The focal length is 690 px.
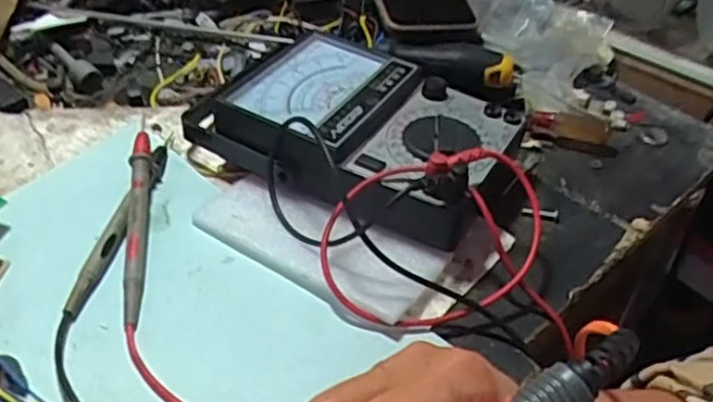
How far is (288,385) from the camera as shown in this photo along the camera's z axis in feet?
1.050

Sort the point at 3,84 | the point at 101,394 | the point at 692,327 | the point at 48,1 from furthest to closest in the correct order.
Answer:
the point at 692,327 > the point at 48,1 > the point at 3,84 > the point at 101,394

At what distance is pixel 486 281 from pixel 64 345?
0.719 ft

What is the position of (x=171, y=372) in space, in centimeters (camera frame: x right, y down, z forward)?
(-8.6, 8.0, 32.0)

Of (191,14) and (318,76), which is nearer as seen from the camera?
(318,76)

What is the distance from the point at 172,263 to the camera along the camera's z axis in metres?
0.369

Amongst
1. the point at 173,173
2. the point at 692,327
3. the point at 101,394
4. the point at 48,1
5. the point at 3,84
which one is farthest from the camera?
the point at 692,327

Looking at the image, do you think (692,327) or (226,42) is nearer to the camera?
(226,42)

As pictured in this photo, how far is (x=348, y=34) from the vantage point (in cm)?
52.2

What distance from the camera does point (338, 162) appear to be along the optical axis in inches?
14.92

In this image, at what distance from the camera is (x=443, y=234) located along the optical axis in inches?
14.77

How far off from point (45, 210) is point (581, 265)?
31.1cm

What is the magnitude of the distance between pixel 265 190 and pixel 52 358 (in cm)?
14.7

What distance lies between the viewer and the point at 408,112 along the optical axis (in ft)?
1.376

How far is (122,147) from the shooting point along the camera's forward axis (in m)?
0.428

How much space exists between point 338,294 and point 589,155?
0.225 metres

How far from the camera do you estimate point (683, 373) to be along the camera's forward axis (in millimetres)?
349

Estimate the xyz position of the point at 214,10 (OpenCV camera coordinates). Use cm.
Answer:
(-11.0, -14.7, 53.0)

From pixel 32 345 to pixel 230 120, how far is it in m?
0.159

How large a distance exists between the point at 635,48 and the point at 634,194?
0.561ft

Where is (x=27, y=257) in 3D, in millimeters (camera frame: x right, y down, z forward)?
(-178, 30, 370)

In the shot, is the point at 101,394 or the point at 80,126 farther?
the point at 80,126

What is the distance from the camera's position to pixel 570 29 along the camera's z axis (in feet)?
1.850
